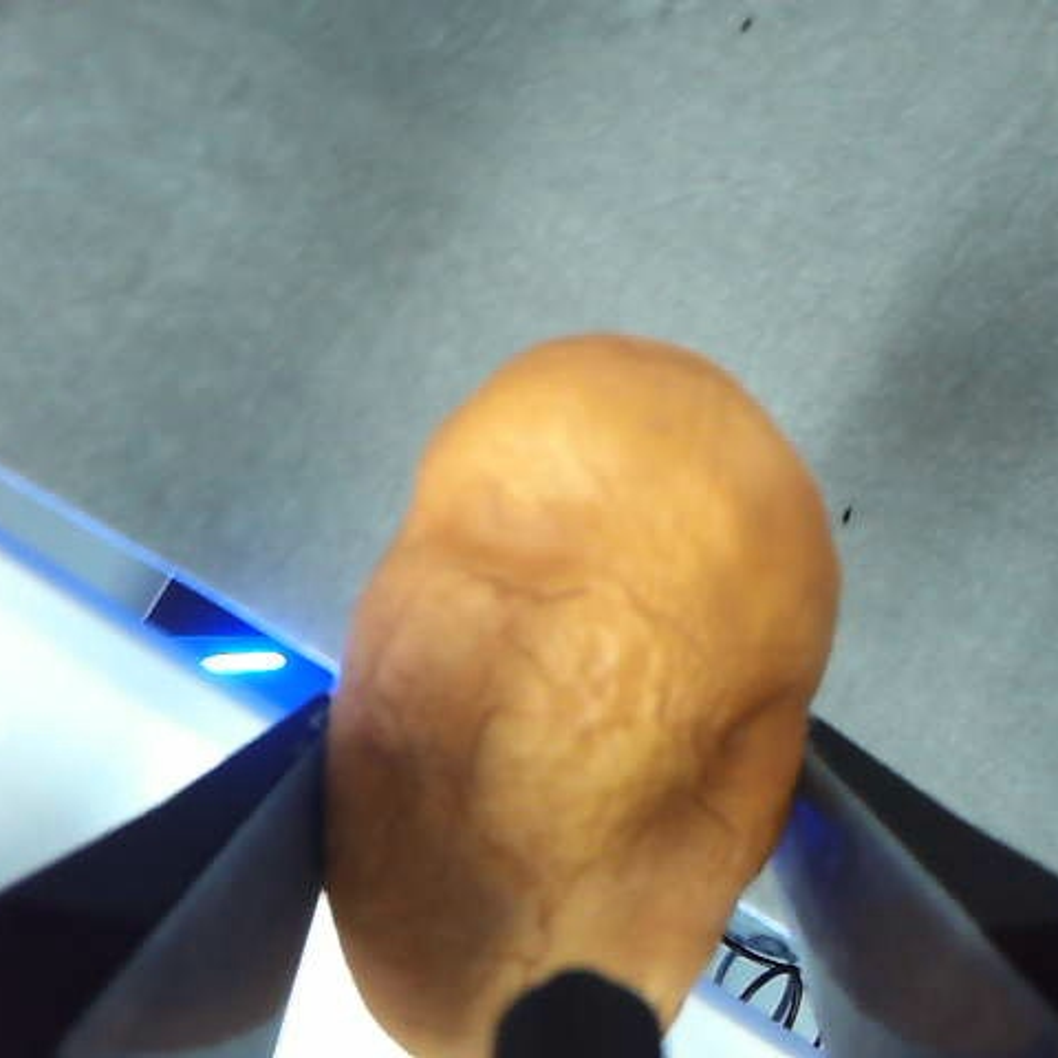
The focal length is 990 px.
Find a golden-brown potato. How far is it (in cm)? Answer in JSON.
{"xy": [580, 664], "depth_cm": 9.0}
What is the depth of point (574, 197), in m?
0.338
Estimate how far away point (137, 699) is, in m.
0.351
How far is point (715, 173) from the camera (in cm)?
33.3
